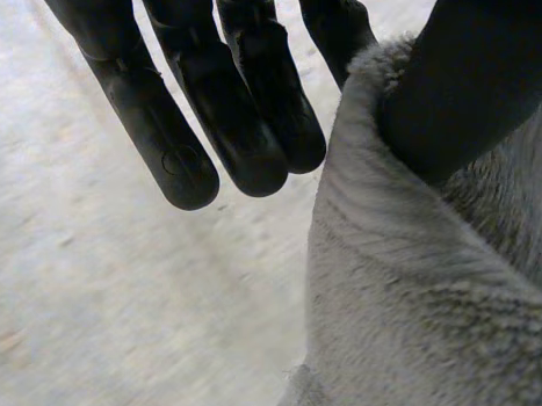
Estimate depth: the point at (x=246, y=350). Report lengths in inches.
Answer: About 26.5 inches.
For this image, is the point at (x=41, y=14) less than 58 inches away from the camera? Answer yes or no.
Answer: Yes.
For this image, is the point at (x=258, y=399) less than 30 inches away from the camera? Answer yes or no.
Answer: Yes.
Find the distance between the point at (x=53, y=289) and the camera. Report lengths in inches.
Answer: About 24.8 inches.
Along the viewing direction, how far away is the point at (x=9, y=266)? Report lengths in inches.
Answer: About 24.6 inches.
